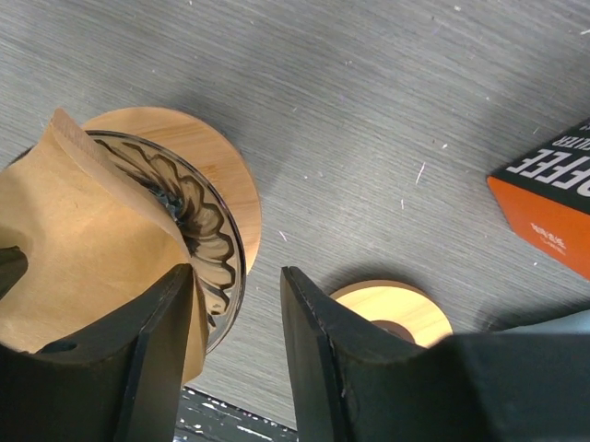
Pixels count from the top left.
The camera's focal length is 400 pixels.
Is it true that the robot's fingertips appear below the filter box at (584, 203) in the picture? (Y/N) Y
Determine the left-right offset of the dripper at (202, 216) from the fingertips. left: 0.012 meters
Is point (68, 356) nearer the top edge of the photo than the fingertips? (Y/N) N
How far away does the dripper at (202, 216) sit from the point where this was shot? ~0.157 meters
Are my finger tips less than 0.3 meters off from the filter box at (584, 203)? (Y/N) Y
